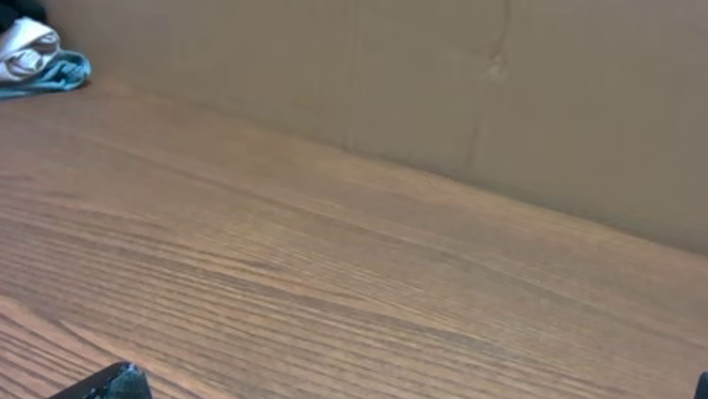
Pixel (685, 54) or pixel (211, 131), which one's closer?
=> pixel (685, 54)
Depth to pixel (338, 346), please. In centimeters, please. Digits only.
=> 38.5
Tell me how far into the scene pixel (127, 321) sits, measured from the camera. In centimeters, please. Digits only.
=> 38.3
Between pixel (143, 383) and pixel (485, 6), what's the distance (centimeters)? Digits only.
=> 53.4
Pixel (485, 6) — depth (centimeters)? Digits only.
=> 55.8
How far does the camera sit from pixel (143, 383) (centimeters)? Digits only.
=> 10.0
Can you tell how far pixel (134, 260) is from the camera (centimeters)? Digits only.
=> 43.9
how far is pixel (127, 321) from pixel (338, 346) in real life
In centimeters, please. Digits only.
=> 13.3
